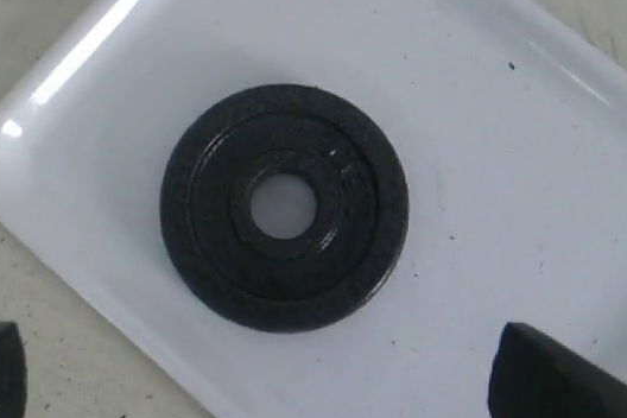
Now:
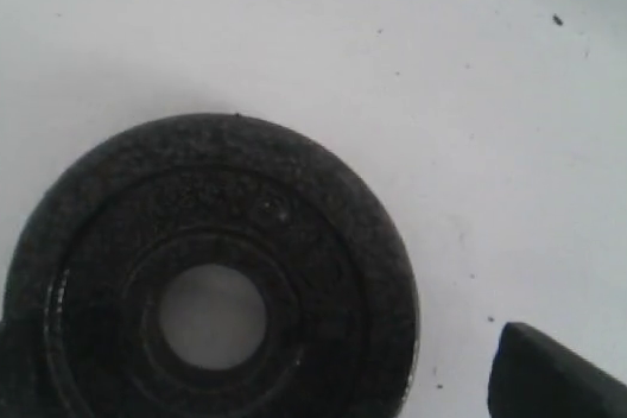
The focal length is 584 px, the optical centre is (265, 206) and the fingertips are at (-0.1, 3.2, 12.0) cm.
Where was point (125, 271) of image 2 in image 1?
[237, 167]
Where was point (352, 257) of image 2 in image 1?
[374, 174]
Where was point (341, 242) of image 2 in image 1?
[368, 164]
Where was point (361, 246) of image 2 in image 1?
[380, 167]
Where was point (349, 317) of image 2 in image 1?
[367, 212]
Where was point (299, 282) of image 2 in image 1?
[341, 187]
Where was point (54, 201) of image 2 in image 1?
[206, 120]
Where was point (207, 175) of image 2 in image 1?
[295, 117]
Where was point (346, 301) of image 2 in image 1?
[367, 201]
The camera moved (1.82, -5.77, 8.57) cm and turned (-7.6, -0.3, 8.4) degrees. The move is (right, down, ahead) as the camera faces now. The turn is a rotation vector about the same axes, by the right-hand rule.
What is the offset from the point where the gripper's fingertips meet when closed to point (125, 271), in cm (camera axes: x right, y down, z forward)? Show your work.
Match in image 1: (237, 167)
Lens distortion: small
Without the rotation = (237, 167) rotated by (7.6, 0.3, -8.4) degrees = (228, 93)
Disparity in y = 93 - 271 = -178 px
Pixels from centre = 93 - 206 = -113 px
Depth = (focal length * move down - pixels from centre * move ahead) / disparity = (584 * (-5.77) - (-113) * 8.57) / (-178) = (-3369.68 - (-968.41)) / (-178) = -2401.27 / (-178) = 13.5 cm
Right of the camera = (x - centre x) * depth / focal length = (125 - 265) * 13.5 / 584 = -3.2 cm
Down from the camera = (y - centre y) * depth / focal length = (271 - 206) * 13.5 / 584 = 1.5 cm
Offset = (right, down, depth) - fingertips = (-3.2, 1.5, 13.5) - (-0.1, 3.2, 12.0) = (-3.1, -1.7, 1.5) cm
Between the fingers? no
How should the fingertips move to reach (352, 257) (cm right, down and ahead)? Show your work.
Match in image 1: (374, 174)
Lens distortion: small
Without the rotation = (374, 174) rotated by (7.6, 0.3, -8.4) degrees = (367, 79)
Disparity in y = 79 - 257 = -178 px
Pixels from centre = 79 - 206 = -127 px
Depth = (focal length * move down - pixels from centre * move ahead) / disparity = (584 * (-5.77) - (-127) * 8.57) / (-178) = (-3369.68 - (-1088.39)) / (-178) = -2281.29 / (-178) = 12.8 cm
Right of the camera = (x - centre x) * depth / focal length = (352 - 265) * 12.8 / 584 = 1.9 cm
Down from the camera = (y - centre y) * depth / focal length = (257 - 206) * 12.8 / 584 = 1.1 cm
Offset = (right, down, depth) - fingertips = (1.9, 1.1, 12.8) - (-0.1, 3.2, 12.0) = (2.0, -2.1, 0.8) cm
Between the fingers? maybe
